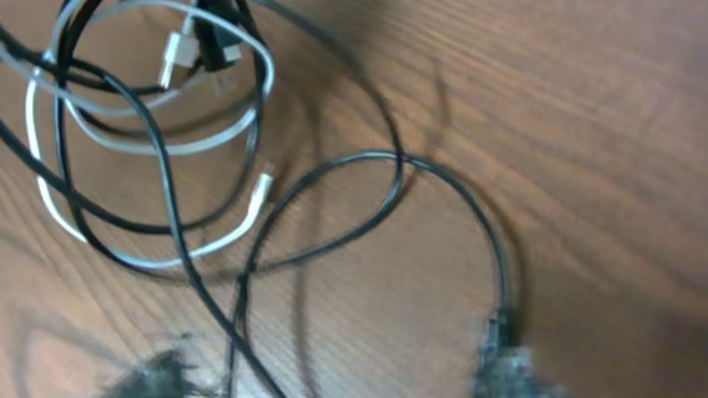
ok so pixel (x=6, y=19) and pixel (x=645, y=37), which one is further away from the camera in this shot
pixel (x=6, y=19)
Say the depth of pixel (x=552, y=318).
0.233 m
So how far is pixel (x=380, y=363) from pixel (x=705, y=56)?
0.238 m
